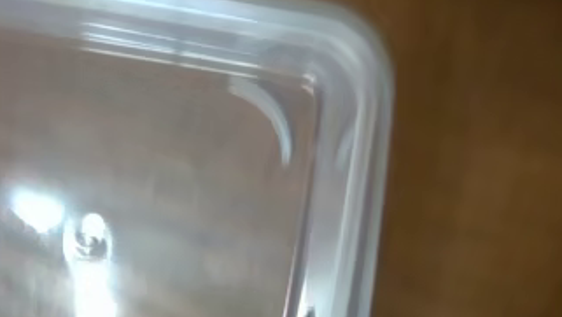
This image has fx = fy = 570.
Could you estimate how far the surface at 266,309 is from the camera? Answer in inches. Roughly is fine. ~9 inches
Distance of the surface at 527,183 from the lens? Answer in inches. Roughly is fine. ~9 inches
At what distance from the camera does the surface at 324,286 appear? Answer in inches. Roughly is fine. ~9 inches
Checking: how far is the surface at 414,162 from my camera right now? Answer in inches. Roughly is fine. ~9 inches
